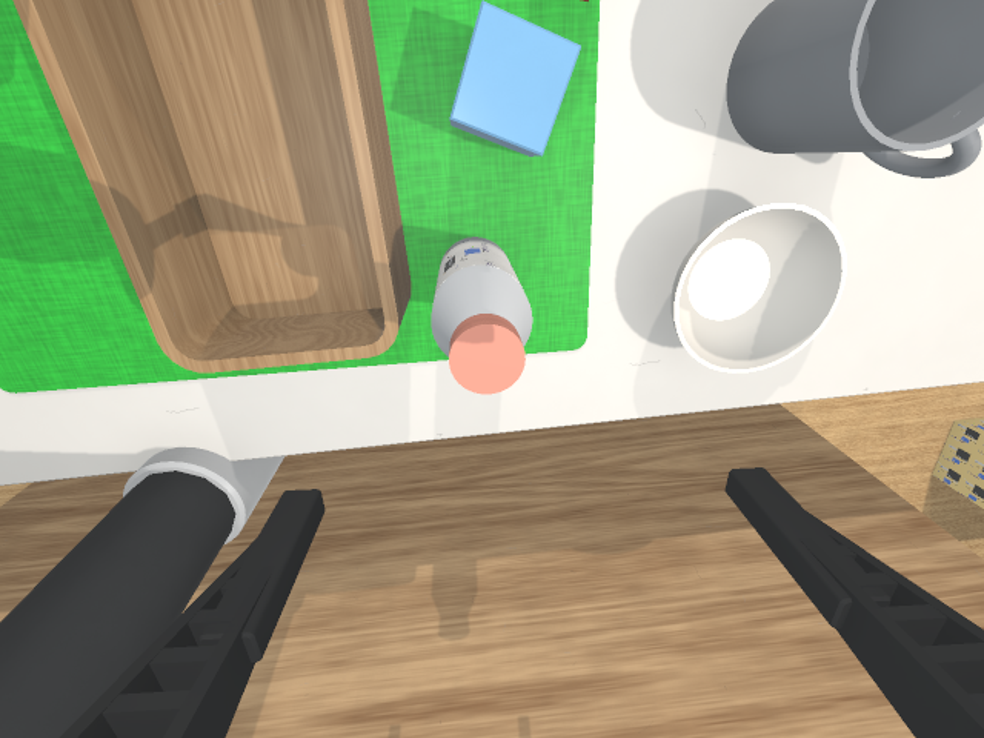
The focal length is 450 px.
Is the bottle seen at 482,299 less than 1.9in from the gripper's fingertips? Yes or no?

no

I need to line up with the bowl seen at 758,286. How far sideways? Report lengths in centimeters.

19cm to the right

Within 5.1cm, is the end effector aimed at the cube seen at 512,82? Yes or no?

no

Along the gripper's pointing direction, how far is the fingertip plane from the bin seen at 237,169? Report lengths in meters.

0.22m

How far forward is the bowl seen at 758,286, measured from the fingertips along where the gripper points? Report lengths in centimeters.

23cm

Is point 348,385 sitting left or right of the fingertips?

left

